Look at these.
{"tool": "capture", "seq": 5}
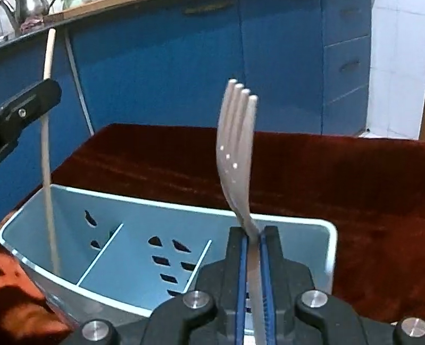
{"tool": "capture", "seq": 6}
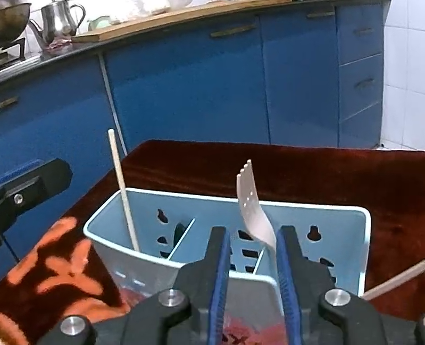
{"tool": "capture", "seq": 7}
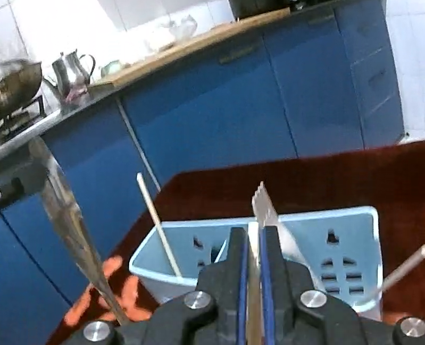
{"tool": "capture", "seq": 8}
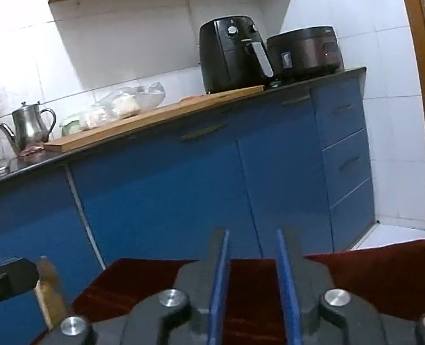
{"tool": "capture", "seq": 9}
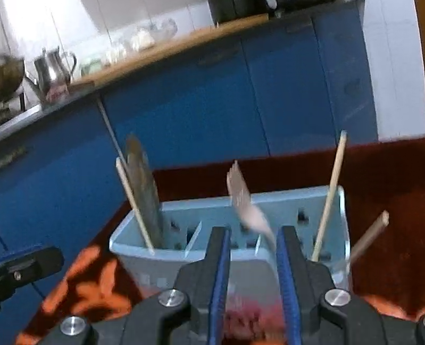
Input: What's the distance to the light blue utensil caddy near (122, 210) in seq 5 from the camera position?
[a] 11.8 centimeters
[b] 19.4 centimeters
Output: [b]
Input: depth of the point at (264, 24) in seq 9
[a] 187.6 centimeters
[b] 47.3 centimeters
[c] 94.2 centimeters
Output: [c]
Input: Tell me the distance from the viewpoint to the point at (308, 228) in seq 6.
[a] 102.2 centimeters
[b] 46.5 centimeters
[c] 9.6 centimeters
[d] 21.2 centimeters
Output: [d]
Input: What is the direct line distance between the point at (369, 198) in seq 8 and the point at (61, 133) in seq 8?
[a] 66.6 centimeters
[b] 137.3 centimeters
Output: [b]
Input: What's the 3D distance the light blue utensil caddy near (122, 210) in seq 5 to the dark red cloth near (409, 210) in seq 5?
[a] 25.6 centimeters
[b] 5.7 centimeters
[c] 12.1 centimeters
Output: [a]
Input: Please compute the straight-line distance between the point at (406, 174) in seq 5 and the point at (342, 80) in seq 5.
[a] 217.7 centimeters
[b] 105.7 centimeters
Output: [b]
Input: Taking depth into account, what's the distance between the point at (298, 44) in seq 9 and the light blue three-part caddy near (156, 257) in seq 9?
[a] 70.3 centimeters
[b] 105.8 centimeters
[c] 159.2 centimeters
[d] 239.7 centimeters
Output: [b]
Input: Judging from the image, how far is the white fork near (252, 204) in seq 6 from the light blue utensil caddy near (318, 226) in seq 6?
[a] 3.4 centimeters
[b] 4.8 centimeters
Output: [b]
